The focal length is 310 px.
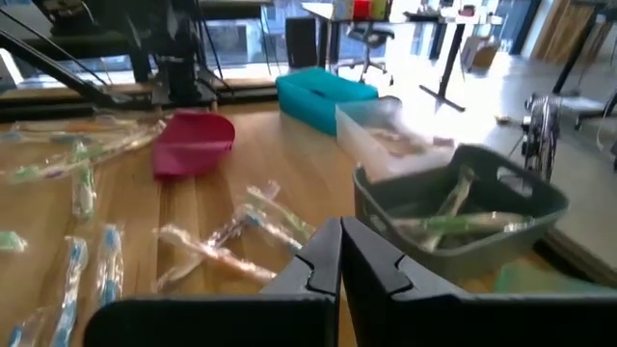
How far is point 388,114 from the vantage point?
57.5 cm

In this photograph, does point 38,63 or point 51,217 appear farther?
point 38,63

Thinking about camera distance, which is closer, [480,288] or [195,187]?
[480,288]

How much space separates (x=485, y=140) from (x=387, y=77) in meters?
1.46

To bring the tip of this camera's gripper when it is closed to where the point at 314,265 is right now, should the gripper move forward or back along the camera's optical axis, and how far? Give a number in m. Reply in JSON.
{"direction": "back", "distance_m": 0.041}

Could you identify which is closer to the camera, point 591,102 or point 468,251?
point 468,251

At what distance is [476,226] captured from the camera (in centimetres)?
34.0

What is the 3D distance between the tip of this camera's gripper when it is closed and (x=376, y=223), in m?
0.20

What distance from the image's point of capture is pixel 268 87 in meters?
0.74

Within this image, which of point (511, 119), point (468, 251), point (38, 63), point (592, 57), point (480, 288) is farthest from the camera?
point (592, 57)

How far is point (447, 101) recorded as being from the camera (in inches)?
121.63

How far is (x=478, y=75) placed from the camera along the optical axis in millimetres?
3954

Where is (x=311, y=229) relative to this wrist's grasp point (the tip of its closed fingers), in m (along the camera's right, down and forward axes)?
(-0.014, 0.048, 0.259)

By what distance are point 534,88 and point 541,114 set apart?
8.304 feet

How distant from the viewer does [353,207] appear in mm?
409

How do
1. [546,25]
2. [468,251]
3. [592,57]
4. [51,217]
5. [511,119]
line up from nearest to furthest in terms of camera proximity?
[468,251]
[51,217]
[511,119]
[592,57]
[546,25]

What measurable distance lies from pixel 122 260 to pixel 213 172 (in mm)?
174

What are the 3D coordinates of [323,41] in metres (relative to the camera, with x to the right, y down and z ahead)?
(0.070, -1.080, 2.570)

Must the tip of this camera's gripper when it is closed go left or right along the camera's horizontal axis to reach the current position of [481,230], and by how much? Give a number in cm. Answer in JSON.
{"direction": "right", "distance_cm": 17.1}

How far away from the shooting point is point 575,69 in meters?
3.74

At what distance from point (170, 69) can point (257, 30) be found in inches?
125.65

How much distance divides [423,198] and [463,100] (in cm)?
314.5

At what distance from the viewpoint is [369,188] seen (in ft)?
1.22

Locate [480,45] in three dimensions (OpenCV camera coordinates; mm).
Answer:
(2115, -1627, 3964)

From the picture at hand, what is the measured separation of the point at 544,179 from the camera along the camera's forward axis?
34.3 cm

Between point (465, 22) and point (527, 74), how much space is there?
228.7 cm

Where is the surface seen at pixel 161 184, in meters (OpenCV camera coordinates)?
(-0.210, 0.016, 0.425)
